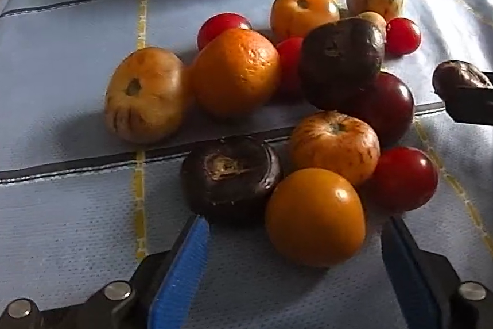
2.3cm of clearance, enough for the orange fruit at [235, 76]?
A. Yes
B. No
B.
